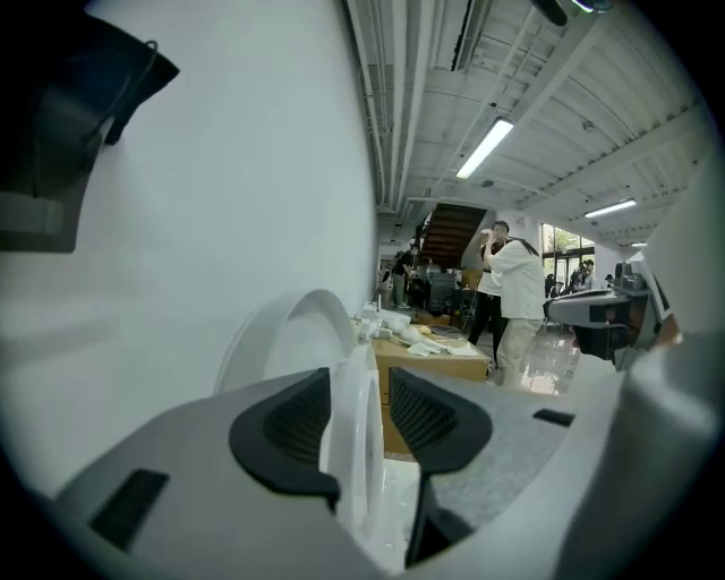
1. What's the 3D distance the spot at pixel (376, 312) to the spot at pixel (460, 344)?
Looks like 69.3 cm.
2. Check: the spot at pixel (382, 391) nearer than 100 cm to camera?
Yep
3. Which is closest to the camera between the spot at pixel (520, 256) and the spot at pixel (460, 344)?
The spot at pixel (460, 344) is in front.
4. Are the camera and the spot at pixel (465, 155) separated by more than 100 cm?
Yep
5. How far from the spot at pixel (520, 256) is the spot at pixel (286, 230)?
roughly 151.7 cm
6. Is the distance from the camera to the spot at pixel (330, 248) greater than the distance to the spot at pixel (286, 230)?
Yep
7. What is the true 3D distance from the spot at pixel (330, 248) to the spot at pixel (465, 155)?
Roughly 260.3 cm in a straight line.
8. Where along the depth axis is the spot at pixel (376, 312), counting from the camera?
The spot at pixel (376, 312) sits about 138.1 cm away.
